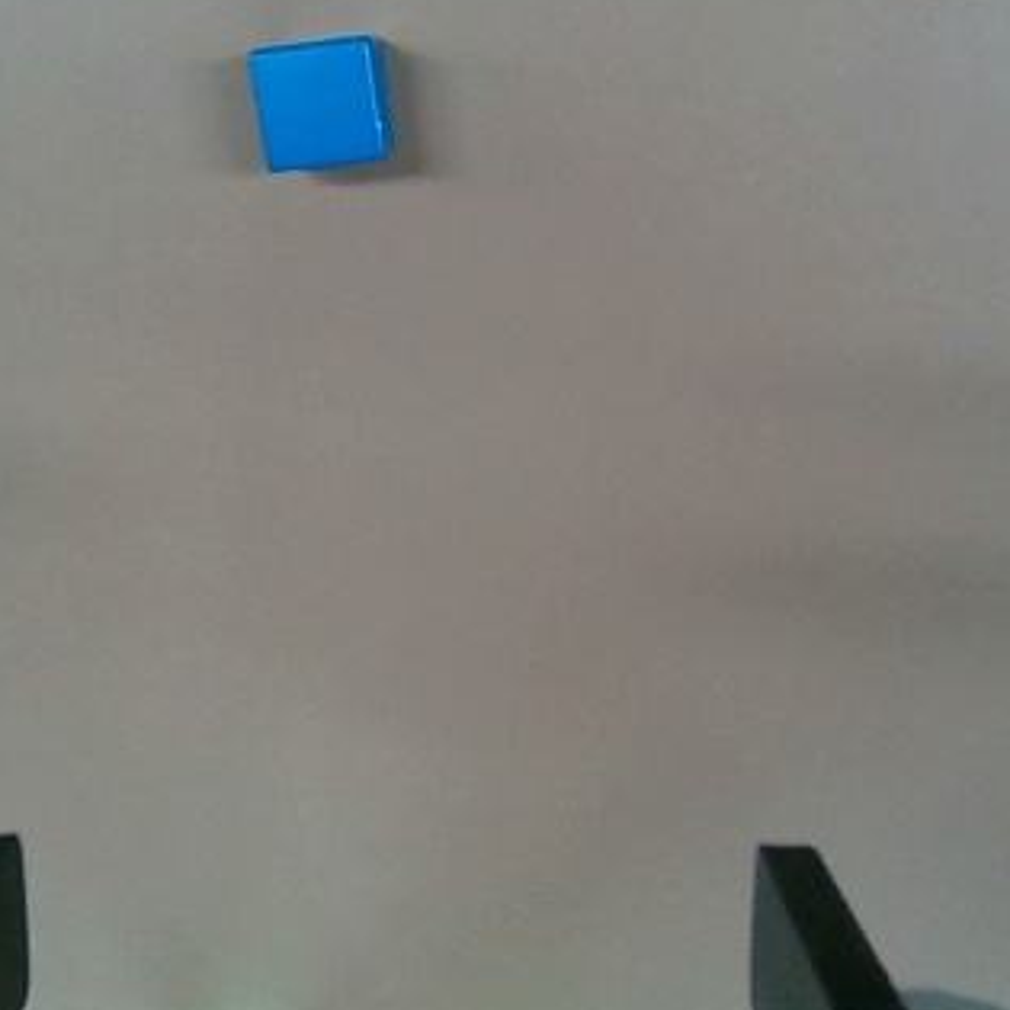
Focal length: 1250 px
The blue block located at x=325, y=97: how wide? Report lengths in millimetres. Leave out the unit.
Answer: 54
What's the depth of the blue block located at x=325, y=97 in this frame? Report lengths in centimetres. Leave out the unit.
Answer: 50.4
